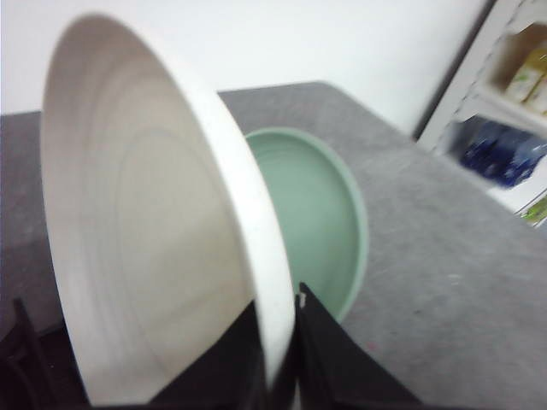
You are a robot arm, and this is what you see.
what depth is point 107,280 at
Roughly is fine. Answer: 0.22 meters.
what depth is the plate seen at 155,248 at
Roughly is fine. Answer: 0.18 meters.
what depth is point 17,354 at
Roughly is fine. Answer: 0.30 meters.
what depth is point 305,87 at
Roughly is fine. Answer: 0.91 meters.
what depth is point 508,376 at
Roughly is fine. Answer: 0.44 meters.
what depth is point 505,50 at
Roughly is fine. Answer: 1.28 meters.
